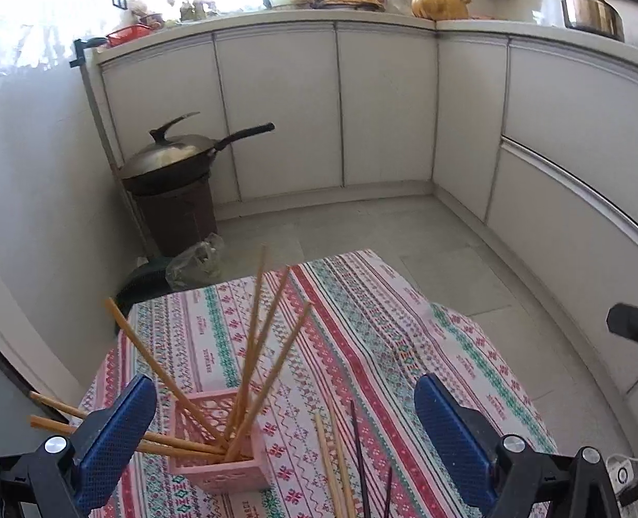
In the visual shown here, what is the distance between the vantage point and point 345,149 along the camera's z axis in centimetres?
116.5

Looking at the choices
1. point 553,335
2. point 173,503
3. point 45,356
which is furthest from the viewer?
point 553,335

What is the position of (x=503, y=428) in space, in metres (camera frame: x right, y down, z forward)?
(0.228, 0.194, 0.296)

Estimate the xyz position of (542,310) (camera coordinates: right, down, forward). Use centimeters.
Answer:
(69.2, 13.6, 79.8)

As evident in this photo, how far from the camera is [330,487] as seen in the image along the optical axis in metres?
0.257

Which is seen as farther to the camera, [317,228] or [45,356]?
[317,228]

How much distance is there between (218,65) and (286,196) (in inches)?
22.42

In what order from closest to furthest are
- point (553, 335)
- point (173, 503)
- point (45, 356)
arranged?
point (173, 503) → point (45, 356) → point (553, 335)

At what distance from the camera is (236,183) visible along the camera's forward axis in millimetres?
1142

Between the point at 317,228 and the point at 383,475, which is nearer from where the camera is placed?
the point at 383,475

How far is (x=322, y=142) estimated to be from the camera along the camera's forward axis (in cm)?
112.7

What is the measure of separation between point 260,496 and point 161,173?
768 mm

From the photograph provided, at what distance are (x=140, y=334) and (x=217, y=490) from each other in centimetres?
28.7

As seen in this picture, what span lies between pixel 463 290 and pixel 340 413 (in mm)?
687

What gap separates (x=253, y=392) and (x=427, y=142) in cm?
119.1

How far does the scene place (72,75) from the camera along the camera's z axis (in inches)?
22.91

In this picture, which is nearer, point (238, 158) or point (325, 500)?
point (325, 500)

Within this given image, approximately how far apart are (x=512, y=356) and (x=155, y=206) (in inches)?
41.49

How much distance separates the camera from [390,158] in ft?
4.020

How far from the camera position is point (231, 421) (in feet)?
0.819

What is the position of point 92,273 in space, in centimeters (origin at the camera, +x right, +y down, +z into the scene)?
(-59.0, 2.6, 68.3)

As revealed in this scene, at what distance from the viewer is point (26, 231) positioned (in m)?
0.421

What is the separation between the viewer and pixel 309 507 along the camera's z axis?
0.802 feet
